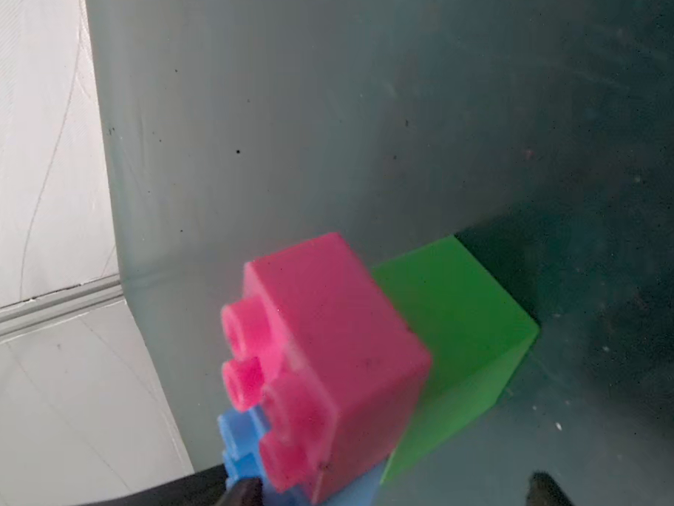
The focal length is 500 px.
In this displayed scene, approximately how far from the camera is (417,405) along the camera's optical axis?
3.89 inches

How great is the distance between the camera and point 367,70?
0.450 ft

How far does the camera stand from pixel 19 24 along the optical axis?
20.52 inches

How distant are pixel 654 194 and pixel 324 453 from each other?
69 millimetres

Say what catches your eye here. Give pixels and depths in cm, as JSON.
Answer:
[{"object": "green brick", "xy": [461, 341], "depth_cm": 10.7}]

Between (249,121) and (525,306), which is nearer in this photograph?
(525,306)

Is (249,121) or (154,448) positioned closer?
(249,121)

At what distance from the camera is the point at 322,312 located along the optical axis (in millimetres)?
91

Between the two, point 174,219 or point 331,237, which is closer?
point 331,237

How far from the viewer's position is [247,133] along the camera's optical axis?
22.2 centimetres

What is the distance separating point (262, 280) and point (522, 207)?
0.06m

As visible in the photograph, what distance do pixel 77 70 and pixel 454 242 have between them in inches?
23.24

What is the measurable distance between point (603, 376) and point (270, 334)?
6.7 cm

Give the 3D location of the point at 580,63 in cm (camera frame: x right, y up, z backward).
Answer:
(4.4, 3.2, -8.4)

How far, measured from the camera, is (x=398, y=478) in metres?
0.19

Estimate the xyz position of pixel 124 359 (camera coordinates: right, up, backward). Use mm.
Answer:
(-322, -151, -811)

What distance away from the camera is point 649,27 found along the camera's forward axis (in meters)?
0.07

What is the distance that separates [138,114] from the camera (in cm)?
39.5
